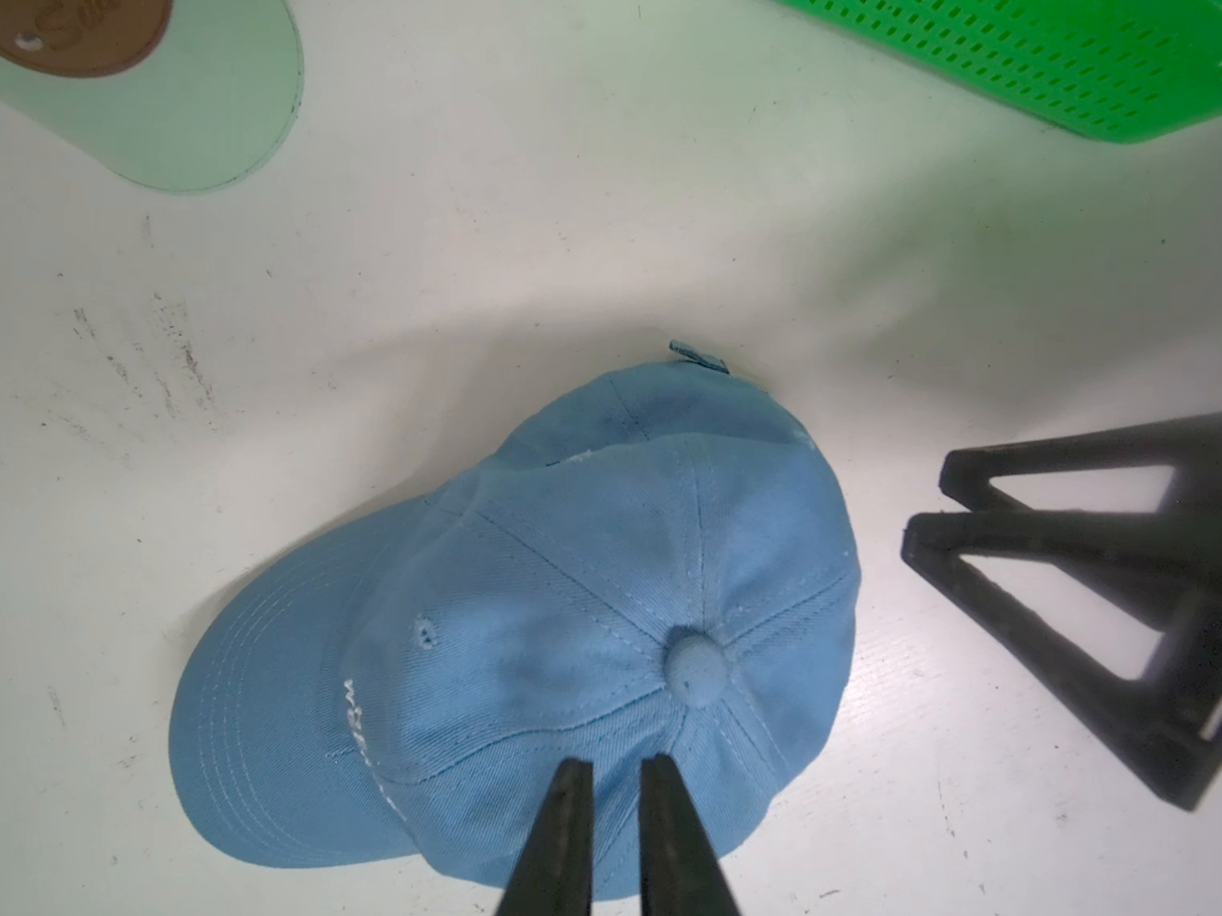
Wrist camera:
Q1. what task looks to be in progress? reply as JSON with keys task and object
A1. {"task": "reaching to pick up", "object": "blue cap"}

Q2. To pick up the top button at (698,672), how wide is it across?
A2. 1.7 cm

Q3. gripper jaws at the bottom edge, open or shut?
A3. slightly open

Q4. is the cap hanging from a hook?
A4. no, it's lying on a surface

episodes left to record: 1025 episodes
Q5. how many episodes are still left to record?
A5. There are 1025 episodes left to record.

